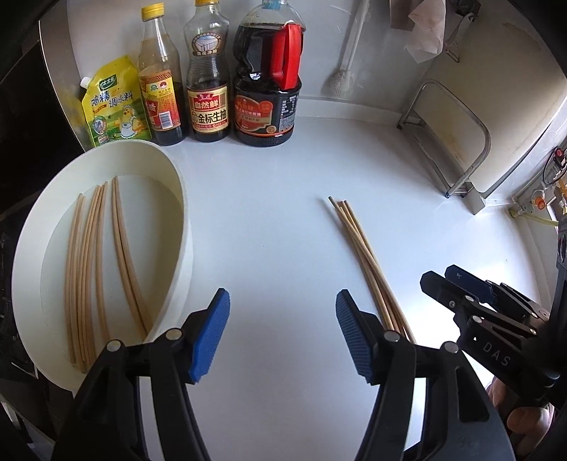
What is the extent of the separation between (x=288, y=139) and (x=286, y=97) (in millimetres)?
94

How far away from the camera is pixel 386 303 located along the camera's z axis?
228mm

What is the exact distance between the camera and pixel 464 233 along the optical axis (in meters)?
0.305

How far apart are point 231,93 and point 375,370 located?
1.169ft

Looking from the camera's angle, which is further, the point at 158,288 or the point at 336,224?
the point at 336,224

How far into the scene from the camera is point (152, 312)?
175 mm

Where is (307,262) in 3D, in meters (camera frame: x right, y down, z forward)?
(0.027, 0.028, 0.245)

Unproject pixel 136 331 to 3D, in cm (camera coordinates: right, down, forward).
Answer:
(-14.4, 9.2, 16.2)

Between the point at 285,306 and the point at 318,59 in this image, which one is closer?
the point at 285,306

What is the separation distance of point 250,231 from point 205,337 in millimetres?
185

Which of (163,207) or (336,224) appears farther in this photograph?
(336,224)

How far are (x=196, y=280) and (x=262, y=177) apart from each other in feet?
0.542

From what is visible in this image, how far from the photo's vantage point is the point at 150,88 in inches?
8.01

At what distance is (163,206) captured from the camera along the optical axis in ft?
0.749

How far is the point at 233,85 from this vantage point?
0.256 metres

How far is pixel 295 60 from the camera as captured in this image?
0.200 metres

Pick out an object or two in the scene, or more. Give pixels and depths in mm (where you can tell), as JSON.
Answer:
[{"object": "white bowl", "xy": [134, 144], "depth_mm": 202}, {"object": "dark sauce jug", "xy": [266, 103], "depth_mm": 251}, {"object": "yellow seasoning pouch", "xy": [113, 103]}, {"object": "metal rack", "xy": [450, 141], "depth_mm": 300}]

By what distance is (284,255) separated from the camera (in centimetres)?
24.6
